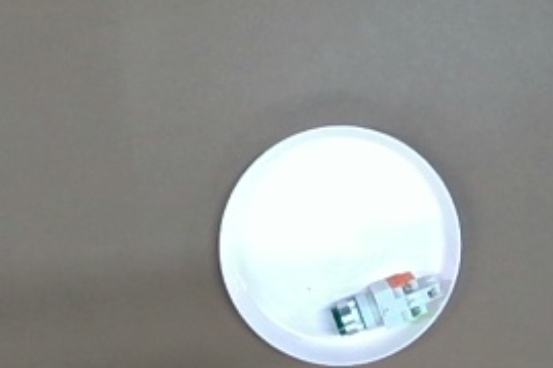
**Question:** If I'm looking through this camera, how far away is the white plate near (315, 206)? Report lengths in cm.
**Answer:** 61.7 cm

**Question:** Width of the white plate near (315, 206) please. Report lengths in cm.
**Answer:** 18.7 cm

